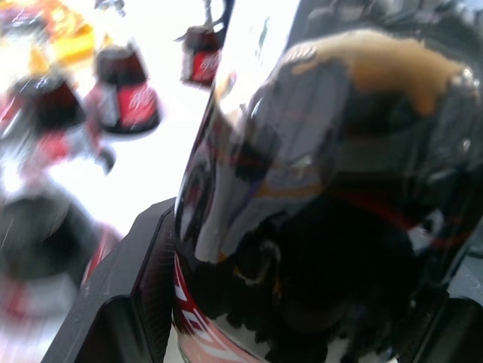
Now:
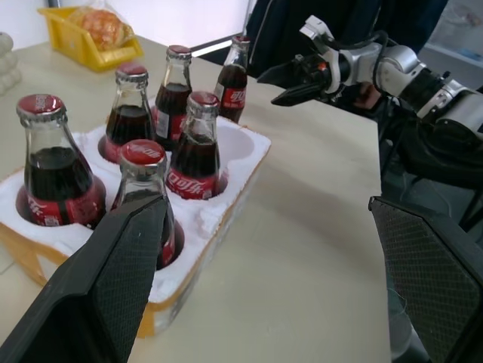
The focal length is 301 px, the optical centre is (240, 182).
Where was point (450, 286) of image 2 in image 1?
on the gripper
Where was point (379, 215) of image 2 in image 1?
on the gripper
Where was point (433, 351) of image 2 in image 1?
on the gripper
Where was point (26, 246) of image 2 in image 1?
out of view
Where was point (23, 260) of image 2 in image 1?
out of view
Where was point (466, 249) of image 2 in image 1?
on the gripper
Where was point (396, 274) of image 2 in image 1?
on the gripper
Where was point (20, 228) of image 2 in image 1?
out of view
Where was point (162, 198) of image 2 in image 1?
on the gripper
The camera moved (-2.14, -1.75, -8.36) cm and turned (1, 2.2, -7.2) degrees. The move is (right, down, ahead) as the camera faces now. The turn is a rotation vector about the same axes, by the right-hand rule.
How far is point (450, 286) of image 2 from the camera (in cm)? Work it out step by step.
Match in image 1: it moves with the camera, so can't triangulate
Depth by eye ≈ 6.4 cm
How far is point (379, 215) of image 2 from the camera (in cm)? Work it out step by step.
Match in image 1: it moves with the camera, so can't triangulate
Depth by eye ≈ 9.6 cm
